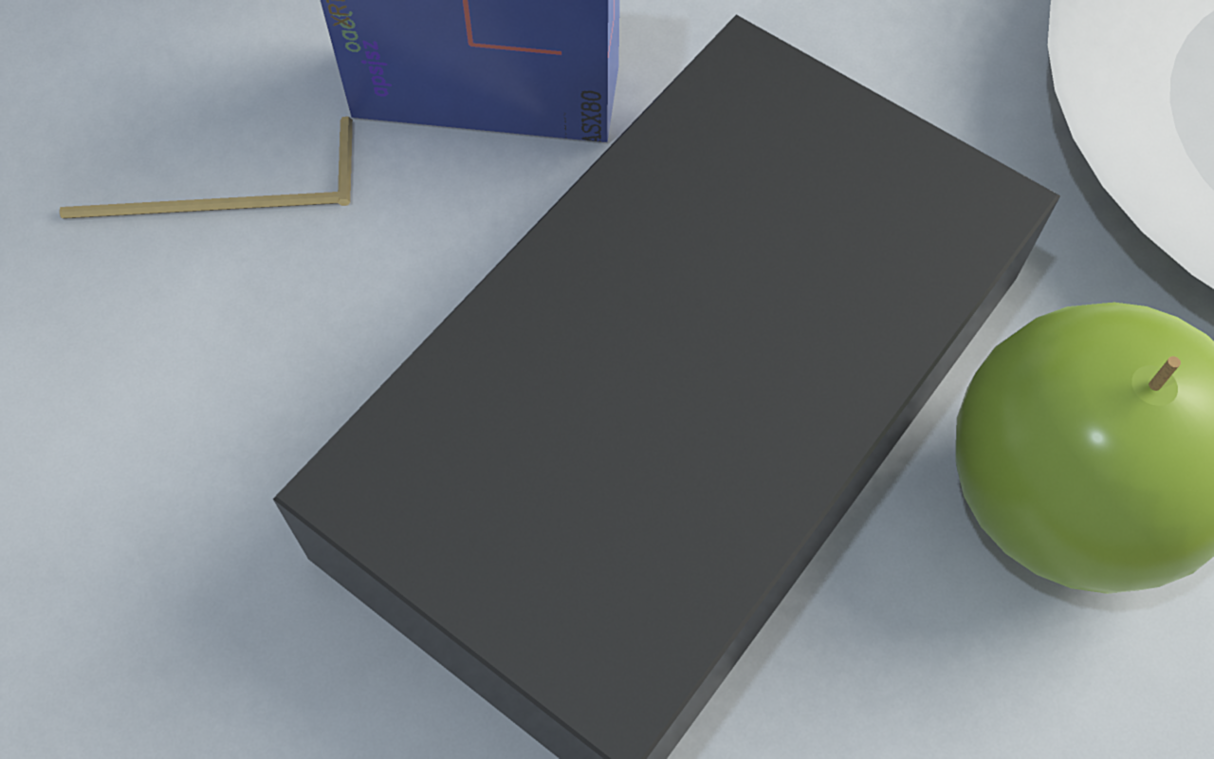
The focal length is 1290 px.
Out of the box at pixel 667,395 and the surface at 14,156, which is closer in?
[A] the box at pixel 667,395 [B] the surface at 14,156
A
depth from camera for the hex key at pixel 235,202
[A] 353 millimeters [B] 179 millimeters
A
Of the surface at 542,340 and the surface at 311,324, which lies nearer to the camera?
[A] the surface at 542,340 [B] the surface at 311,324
A
